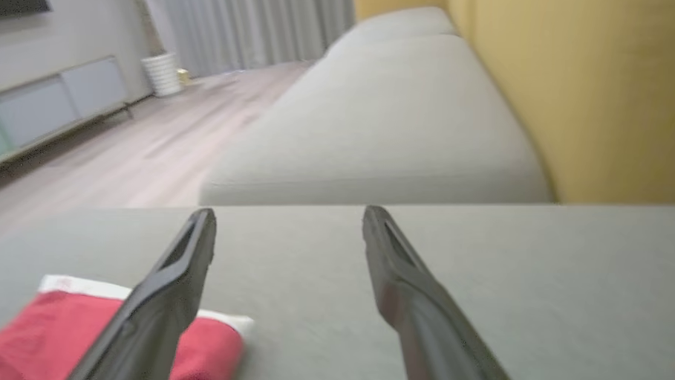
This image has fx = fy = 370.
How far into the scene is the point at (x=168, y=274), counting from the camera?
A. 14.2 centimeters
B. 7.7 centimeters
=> B
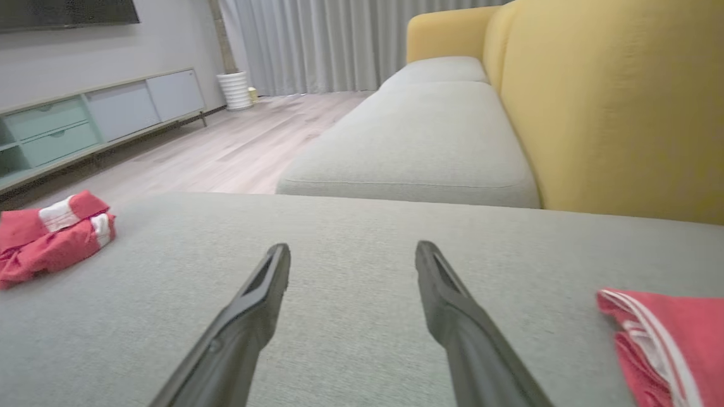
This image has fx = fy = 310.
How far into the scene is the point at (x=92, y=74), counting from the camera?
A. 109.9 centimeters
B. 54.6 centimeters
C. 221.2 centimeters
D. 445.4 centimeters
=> C
